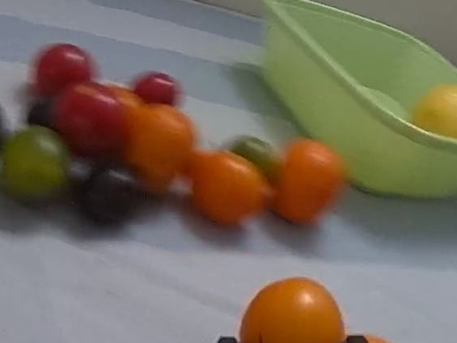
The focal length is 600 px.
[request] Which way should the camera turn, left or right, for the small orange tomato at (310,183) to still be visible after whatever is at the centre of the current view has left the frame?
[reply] right
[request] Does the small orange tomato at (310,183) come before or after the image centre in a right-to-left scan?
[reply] before
